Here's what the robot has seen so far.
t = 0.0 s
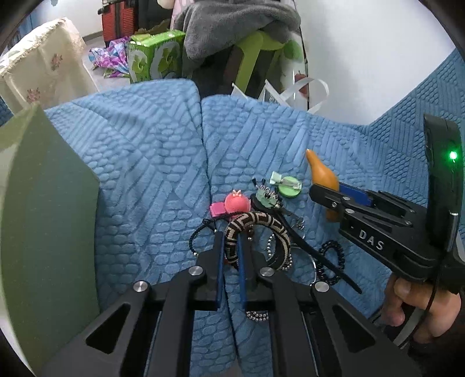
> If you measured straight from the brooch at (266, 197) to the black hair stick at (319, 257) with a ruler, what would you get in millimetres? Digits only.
81
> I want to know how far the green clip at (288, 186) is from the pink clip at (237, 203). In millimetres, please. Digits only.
62
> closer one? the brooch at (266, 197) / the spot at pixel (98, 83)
brooch at (266, 197)
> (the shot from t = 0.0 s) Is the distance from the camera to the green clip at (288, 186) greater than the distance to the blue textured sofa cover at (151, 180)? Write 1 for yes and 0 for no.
1
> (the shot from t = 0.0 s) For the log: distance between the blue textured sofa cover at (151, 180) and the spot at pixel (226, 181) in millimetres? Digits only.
71
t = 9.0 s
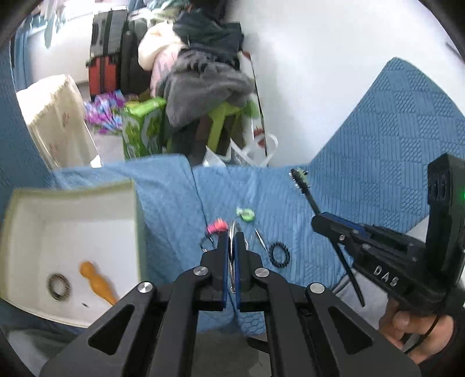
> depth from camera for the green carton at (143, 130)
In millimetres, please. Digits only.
625
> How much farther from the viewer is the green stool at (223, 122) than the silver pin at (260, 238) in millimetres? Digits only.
355
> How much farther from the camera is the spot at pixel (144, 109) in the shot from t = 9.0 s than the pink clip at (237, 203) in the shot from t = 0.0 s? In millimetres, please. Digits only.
432
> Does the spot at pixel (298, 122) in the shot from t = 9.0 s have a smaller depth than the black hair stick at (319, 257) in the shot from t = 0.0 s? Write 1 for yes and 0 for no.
0
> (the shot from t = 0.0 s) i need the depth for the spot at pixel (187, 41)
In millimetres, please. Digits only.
387
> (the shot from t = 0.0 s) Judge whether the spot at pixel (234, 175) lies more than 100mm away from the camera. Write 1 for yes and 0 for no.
1
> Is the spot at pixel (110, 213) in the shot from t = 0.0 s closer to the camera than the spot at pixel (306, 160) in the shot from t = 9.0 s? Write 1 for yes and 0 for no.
1
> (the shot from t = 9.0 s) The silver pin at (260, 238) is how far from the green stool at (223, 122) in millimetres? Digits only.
519
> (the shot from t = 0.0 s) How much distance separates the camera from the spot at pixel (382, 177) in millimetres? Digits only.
270
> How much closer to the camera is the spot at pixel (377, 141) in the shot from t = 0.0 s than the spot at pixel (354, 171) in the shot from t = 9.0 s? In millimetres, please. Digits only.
116
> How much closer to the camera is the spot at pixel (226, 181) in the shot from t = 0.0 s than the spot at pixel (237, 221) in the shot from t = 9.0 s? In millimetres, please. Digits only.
164
